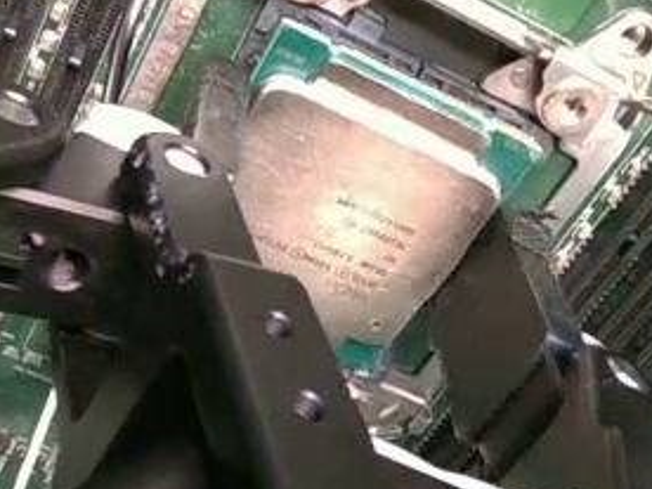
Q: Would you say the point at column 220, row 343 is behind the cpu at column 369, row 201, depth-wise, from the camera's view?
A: No.
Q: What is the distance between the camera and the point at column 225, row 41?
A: Approx. 6 in.
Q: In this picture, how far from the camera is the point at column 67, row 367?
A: Approx. 4 in.
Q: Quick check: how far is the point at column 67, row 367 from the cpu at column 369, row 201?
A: Approx. 2 in.
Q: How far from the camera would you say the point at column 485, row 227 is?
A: Approx. 6 in.
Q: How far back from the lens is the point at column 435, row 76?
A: Approx. 6 in.
